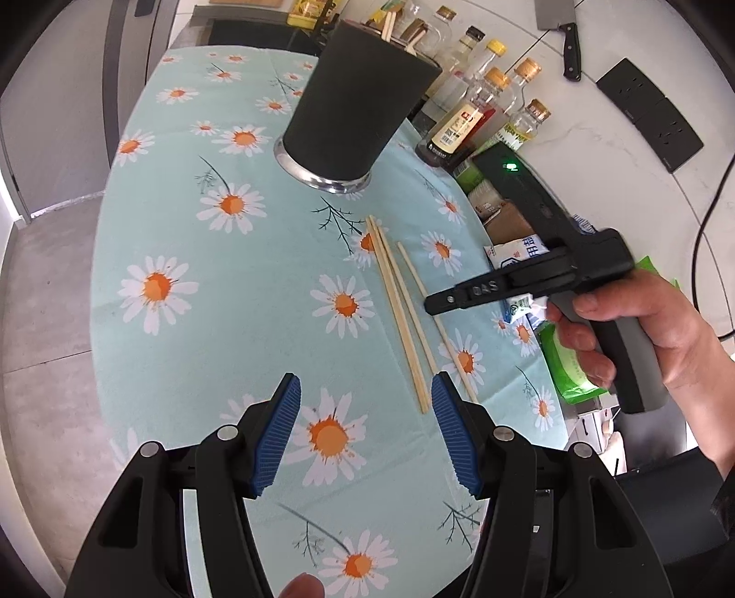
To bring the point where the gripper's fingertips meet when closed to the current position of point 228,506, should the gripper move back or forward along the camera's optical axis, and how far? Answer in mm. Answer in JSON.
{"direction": "back", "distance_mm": 82}

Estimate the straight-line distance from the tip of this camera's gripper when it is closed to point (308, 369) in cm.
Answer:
7.5

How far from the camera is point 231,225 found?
0.21m

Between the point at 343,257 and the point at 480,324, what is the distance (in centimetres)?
16.8

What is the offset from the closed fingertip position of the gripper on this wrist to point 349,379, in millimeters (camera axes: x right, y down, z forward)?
(-14, 18, 74)

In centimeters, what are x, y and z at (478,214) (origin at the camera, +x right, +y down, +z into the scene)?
(16.6, -14.2, 39.5)

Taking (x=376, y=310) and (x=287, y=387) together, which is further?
(x=376, y=310)

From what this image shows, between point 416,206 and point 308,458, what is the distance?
0.985 feet

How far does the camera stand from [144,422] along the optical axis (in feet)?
0.40

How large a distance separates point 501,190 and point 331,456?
0.21m

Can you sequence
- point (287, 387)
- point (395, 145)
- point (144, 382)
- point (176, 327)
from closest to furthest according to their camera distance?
point (287, 387), point (144, 382), point (176, 327), point (395, 145)

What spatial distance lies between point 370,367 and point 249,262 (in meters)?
0.12

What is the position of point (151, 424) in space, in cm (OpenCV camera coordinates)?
(-13.3, 7.1, 12.5)

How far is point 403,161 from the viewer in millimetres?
375

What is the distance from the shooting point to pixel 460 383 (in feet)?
0.83

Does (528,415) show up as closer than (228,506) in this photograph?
No

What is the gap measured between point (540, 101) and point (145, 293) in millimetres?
558

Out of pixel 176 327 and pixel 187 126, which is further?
pixel 187 126

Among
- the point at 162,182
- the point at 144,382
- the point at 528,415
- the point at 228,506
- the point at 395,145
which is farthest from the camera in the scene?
the point at 395,145

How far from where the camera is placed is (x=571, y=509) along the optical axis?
0.04m

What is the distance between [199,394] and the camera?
14.9cm

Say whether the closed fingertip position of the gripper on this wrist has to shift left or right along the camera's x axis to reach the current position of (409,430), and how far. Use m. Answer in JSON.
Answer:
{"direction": "right", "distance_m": 0.032}

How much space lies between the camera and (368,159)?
0.875ft

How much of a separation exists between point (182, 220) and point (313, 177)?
5.41 inches

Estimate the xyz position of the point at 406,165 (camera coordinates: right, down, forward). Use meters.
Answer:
(0.053, -0.206, 0.373)

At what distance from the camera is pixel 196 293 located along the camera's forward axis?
0.566ft

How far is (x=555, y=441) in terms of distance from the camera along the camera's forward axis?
0.967 ft
